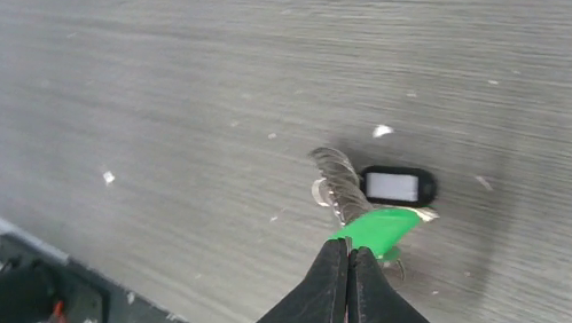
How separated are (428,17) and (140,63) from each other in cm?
24.2

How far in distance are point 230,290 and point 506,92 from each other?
246 mm

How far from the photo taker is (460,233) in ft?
0.836

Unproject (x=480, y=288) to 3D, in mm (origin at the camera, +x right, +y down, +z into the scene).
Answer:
(104, 68, 250)

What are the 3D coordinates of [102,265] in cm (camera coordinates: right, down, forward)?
(-17.1, 9.9, 49.0)

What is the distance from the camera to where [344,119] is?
294 mm

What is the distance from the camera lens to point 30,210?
0.564 metres

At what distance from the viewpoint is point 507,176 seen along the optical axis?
23.5cm

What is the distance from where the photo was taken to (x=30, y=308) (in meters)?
0.510

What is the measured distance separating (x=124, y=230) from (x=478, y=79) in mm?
338

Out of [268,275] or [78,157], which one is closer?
[268,275]

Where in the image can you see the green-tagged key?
(379, 228)

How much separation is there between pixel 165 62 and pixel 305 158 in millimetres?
144

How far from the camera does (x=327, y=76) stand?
0.299m

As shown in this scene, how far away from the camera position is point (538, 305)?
0.232 metres

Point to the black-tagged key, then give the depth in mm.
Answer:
(399, 184), 266 mm

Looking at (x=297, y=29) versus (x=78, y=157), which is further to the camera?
(x=78, y=157)

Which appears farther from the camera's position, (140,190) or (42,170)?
(42,170)

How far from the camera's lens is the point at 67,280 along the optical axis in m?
0.520
